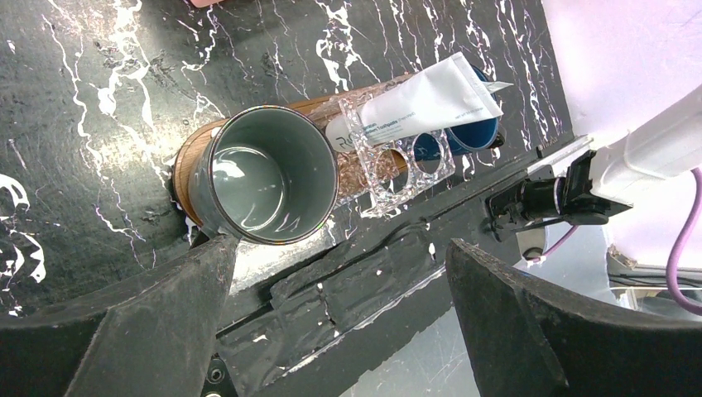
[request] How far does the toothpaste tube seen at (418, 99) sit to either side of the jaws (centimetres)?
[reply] Right by 5.1 cm.
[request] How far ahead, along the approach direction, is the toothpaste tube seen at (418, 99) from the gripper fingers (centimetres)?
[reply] Approx. 11.9 cm.
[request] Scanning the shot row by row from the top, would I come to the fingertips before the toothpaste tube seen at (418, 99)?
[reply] No.
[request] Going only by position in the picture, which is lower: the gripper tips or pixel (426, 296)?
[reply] Pixel (426, 296).
